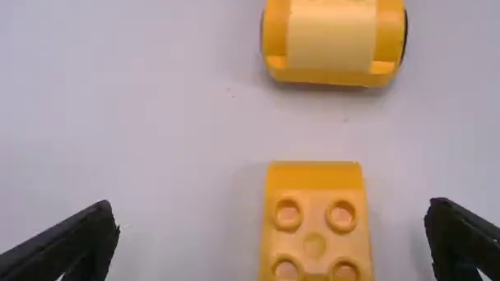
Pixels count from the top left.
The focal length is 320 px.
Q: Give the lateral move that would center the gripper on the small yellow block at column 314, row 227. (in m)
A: 0.013 right
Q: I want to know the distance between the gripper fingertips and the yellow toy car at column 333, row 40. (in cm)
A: 6.8
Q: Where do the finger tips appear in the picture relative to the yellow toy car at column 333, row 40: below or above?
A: below
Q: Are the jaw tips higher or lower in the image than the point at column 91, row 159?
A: lower
